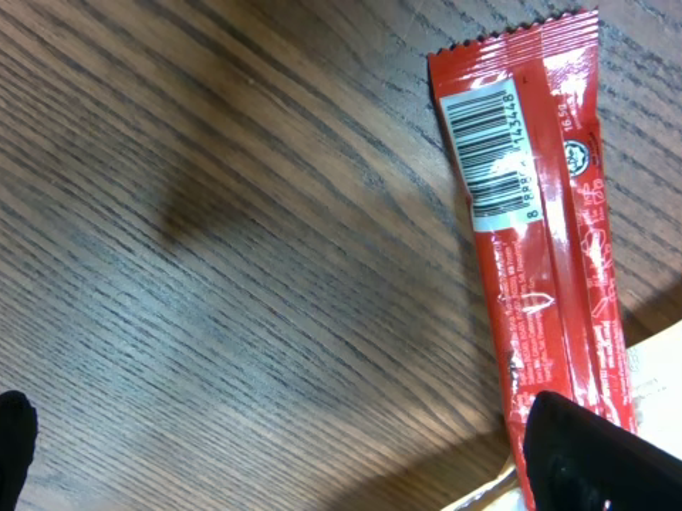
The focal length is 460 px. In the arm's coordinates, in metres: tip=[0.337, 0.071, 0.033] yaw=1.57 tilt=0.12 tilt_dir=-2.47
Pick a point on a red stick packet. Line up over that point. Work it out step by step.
Red stick packet: at (516, 78)
Spot straight below the gripper: (280, 324)
Error right in the image ≈ 0.051 m
Error up in the image ≈ 0.067 m
Image right, in the arm's axes = (cos(yaw), sin(yaw)) = (cos(1.57), sin(1.57)) = (0.001, 1.000)
Image up, in the arm's axes = (-sin(yaw), cos(yaw)) = (-1.000, 0.001)
Move = error right * image right + error up * image up = 0.051 * (0.001, 1.000) + 0.067 * (-1.000, 0.001) = (-0.067, 0.051) m
Target = tip + move = (0.337, 0.071) + (-0.067, 0.051) = (0.270, 0.122) m
Length of the move = sqrt((-0.067)^2 + 0.051^2) = 0.084 m
Lined up to begin with (within 0.02 m)? 0.084 >= 0.02, so no
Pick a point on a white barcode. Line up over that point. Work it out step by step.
White barcode: at (485, 118)
Spot straight below the gripper: (280, 324)
Error right in the image ≈ 0.046 m
Error up in the image ≈ 0.059 m
Image right, in the arm's axes = (cos(yaw), sin(yaw)) = (cos(1.57), sin(1.57)) = (0.001, 1.000)
Image up, in the arm's axes = (-sin(yaw), cos(yaw)) = (-1.000, 0.001)
Move = error right * image right + error up * image up = 0.046 * (0.001, 1.000) + 0.059 * (-1.000, 0.001) = (-0.059, 0.046) m
Target = tip + move = (0.337, 0.071) + (-0.059, 0.046) = (0.278, 0.117) m
Length of the move = sqrt((-0.059)^2 + 0.046^2) = 0.075 m
Lined up to begin with (within 0.02 m)? 0.075 >= 0.02, so no
